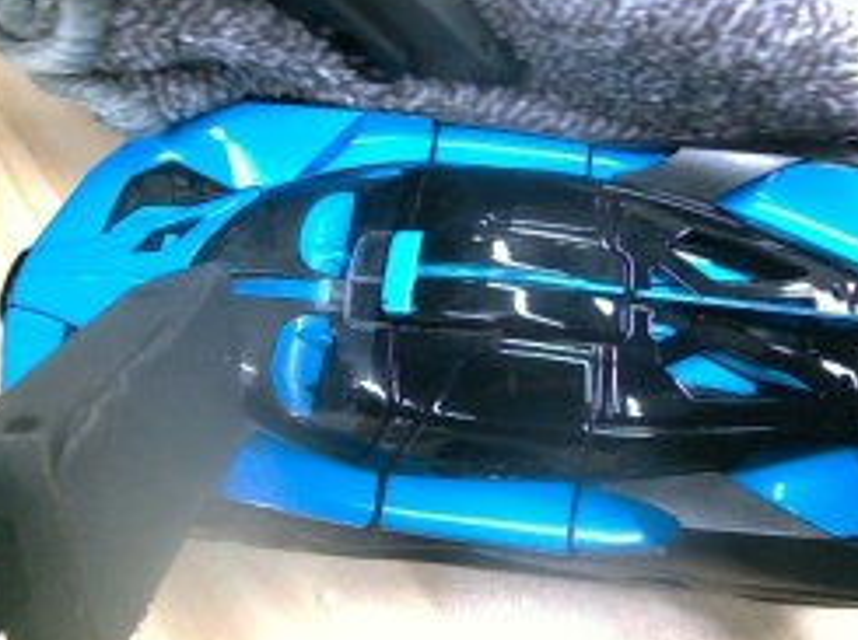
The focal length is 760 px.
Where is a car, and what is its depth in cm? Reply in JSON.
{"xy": [569, 323], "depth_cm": 9.7}
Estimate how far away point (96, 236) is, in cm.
11.6
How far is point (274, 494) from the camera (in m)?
0.097
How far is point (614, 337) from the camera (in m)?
0.097
